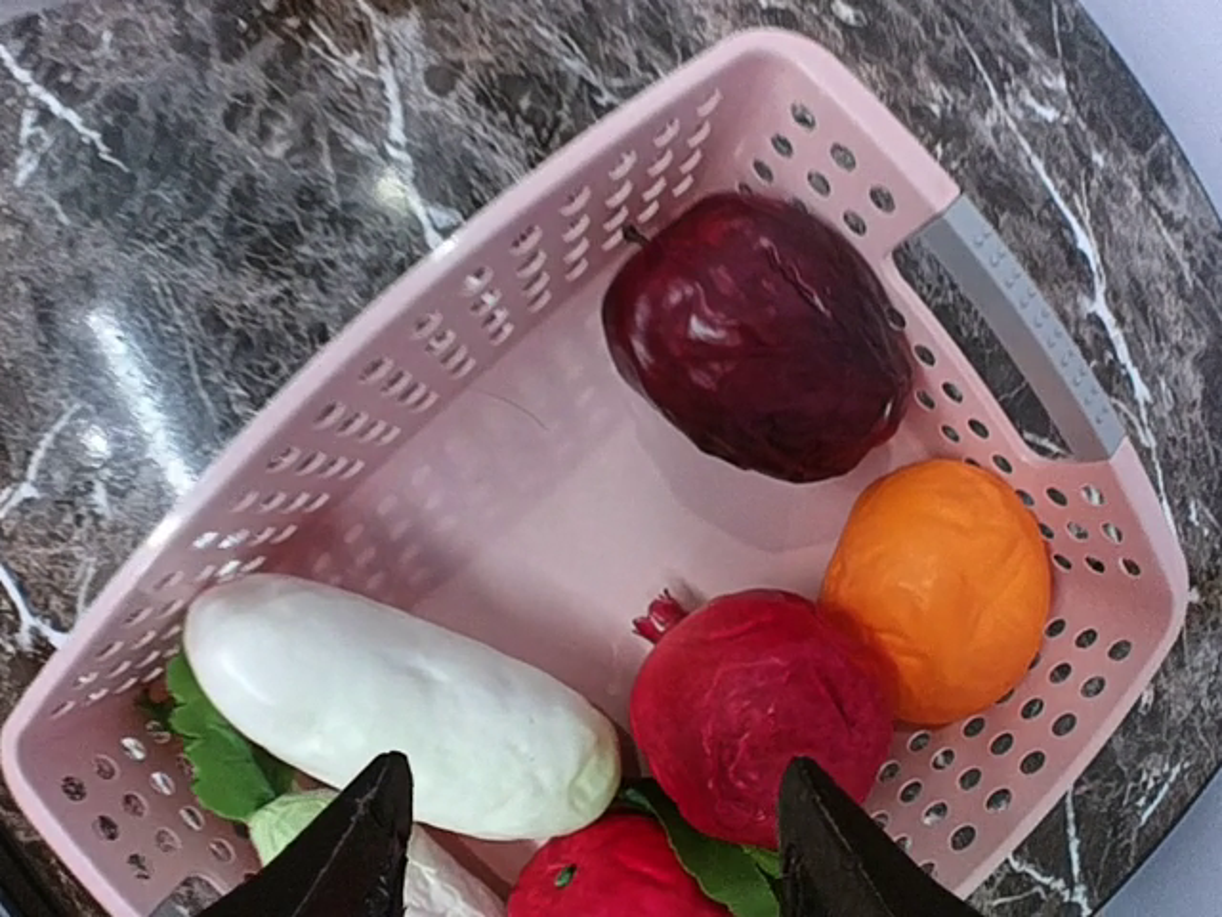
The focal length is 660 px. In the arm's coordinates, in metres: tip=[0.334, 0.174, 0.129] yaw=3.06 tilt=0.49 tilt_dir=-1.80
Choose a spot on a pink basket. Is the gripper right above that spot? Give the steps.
Pink basket: pixel (478, 478)
Where the gripper would land: (569, 635)
Gap right in the image ≈ -0.028 m
Gap up in the image ≈ 0.051 m
Image right, in the arm's axes = (cos(yaw), sin(yaw)) = (cos(3.06), sin(3.06)) = (-0.997, 0.082)
Image up, in the arm's axes = (-sin(yaw), cos(yaw)) = (-0.082, -0.997)
Move = gap right · image right + gap up · image up = -0.028 · (-0.997, 0.082) + 0.051 · (-0.082, -0.997) = (0.024, -0.053) m
Goal = tip + move = (0.334, 0.174) + (0.024, -0.053) = (0.358, 0.121) m
Distance to move = √(0.024² + (-0.053)²) = 0.058 m
Lined up (within 0.02 m)? 0.058 ≥ 0.02, so no
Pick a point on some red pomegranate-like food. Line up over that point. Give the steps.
Red pomegranate-like food: pixel (760, 711)
Where the gripper would land: (569, 635)
Gap right in the image ≈ 0.043 m
Gap up in the image ≈ -0.006 m
Image right, in the arm's axes = (cos(yaw), sin(yaw)) = (cos(3.06), sin(3.06)) = (-0.997, 0.082)
Image up, in the arm's axes = (-sin(yaw), cos(yaw)) = (-0.082, -0.997)
Move = gap right · image right + gap up · image up = 0.043 · (-0.997, 0.082) + (-0.006) · (-0.082, -0.997) = (-0.042, 0.010) m
Goal = tip + move = (0.334, 0.174) + (-0.042, 0.010) = (0.292, 0.184) m
Distance to move = √((-0.042)² + 0.010²) = 0.043 m
Lined up to begin with (within 0.02 m)? 0.043 ≥ 0.02, so no
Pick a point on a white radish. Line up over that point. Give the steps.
White radish: pixel (398, 707)
Where the gripper would land: (569, 635)
Gap right in the image ≈ -0.045 m
Gap up in the image ≈ -0.009 m
Image right, in the arm's axes = (cos(yaw), sin(yaw)) = (cos(3.06), sin(3.06)) = (-0.997, 0.082)
Image up, in the arm's axes = (-sin(yaw), cos(yaw)) = (-0.082, -0.997)
Move = gap right · image right + gap up · image up = -0.045 · (-0.997, 0.082) + (-0.009) · (-0.082, -0.997) = (0.046, 0.005) m
Goal = tip + move = (0.334, 0.174) + (0.046, 0.005) = (0.380, 0.179) m
Distance to move = √(0.046² + 0.005²) = 0.046 m
Lined up to begin with (within 0.02 m)? 0.046 ≥ 0.02, so no
